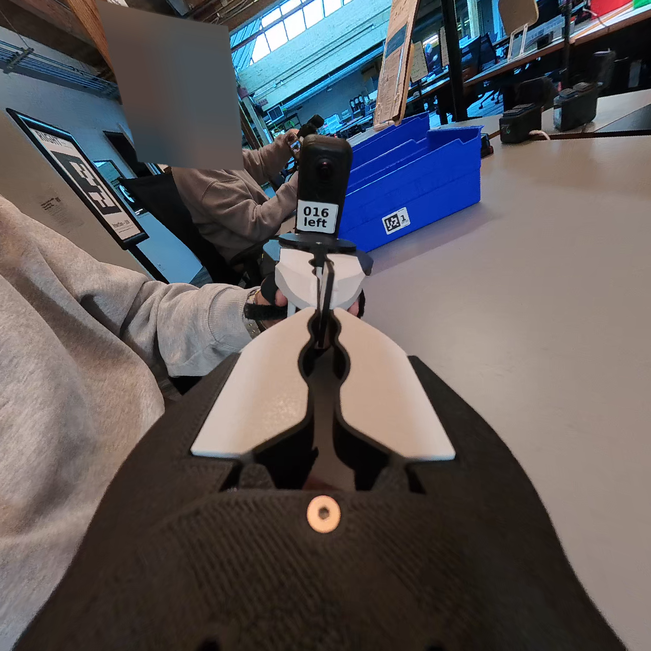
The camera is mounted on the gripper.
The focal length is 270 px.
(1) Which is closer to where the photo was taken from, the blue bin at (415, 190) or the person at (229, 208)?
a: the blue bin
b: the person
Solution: a
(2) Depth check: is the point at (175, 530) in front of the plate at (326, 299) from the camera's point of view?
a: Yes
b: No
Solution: a
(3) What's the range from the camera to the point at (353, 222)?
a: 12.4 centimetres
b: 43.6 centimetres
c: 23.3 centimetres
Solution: b
